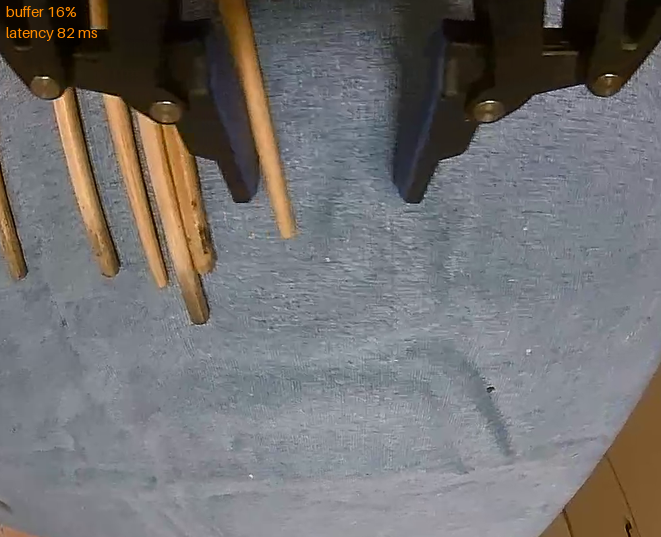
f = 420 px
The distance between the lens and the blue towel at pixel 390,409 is 18.5 centimeters.
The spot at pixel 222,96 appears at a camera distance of 8.3 centimeters.
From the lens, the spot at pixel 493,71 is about 6.9 centimeters away.
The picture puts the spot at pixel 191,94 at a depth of 7.5 centimeters.
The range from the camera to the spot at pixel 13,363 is 17.5 centimeters.
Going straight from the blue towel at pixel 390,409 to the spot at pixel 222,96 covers 15.4 centimeters.
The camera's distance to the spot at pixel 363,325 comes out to 15.8 centimeters.
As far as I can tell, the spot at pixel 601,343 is 16.5 centimeters from the camera.
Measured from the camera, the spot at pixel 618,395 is 18.7 centimeters away.
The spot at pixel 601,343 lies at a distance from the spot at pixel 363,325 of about 11.7 centimeters.
